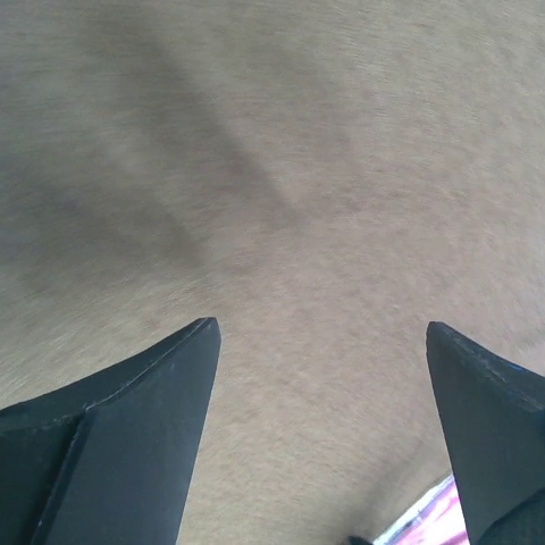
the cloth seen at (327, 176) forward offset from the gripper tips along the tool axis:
6.6 cm
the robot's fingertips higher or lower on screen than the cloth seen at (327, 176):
Lower
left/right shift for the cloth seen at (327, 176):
Right 0.2 cm
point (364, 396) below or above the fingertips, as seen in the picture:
Below
